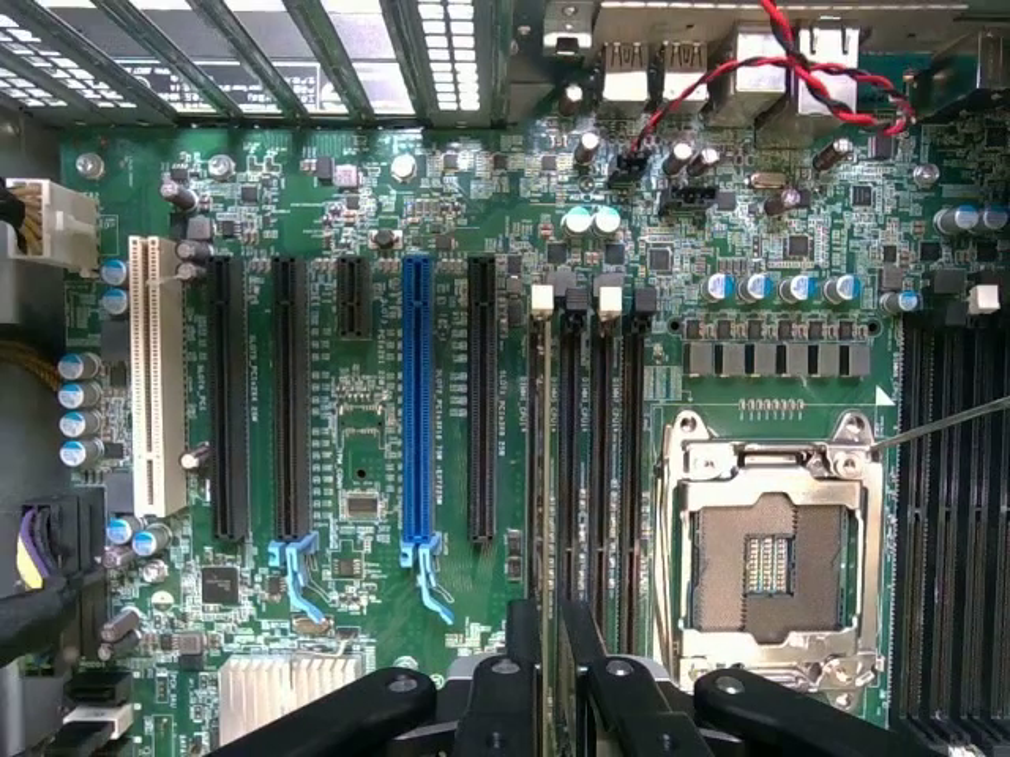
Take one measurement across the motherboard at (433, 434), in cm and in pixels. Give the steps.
Real size: about 27.1 cm
Opposite edges: (66, 444), (898, 422)
Apparent size = sqrt((898 - 66)^2 + (444 - 422)^2) = 832 px
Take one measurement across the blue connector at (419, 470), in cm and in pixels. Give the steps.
Real size: about 10.8 cm
Opposite edges: (408, 257), (427, 605)
Apparent size = sqrt((427 - 408)^2 + (605 - 257)^2) = 349 px
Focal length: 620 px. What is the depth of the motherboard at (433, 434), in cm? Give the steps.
Depth = focal length * real size / apparent size = 620 * 27.1 / 832 = 20.2 cm
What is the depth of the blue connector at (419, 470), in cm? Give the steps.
Depth = focal length * real size / apparent size = 620 * 10.8 / 349 = 19.2 cm
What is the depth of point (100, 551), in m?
0.20
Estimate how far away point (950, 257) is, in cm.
20.6
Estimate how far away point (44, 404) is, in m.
0.20
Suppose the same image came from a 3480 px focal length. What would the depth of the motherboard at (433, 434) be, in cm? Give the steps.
Depth = focal length * real size / apparent size = 3480 * 27.1 / 832 = 113.4 cm
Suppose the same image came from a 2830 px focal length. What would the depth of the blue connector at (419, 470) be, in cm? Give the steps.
Depth = focal length * real size / apparent size = 2830 * 10.8 / 349 = 87.6 cm
